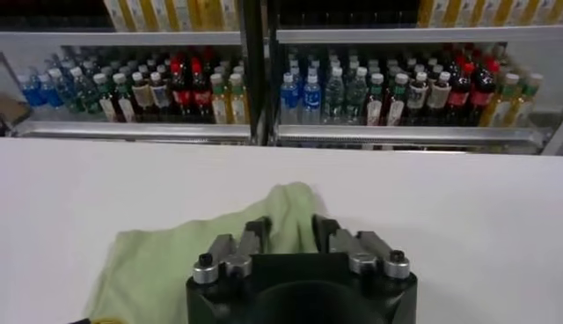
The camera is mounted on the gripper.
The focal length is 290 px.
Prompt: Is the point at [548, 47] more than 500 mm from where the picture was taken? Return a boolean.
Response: true

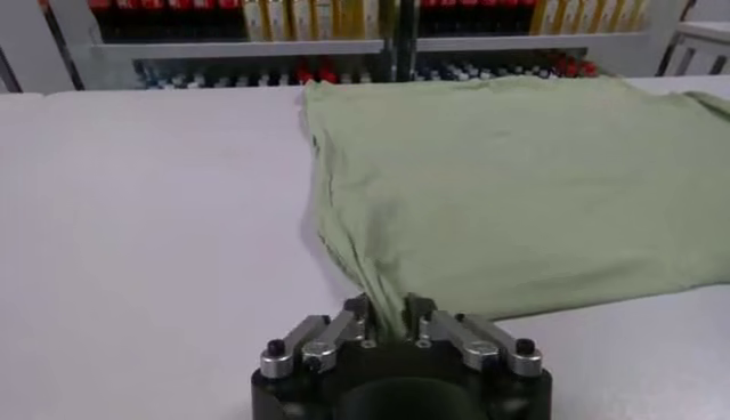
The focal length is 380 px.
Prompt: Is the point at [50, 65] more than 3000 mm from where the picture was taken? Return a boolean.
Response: false

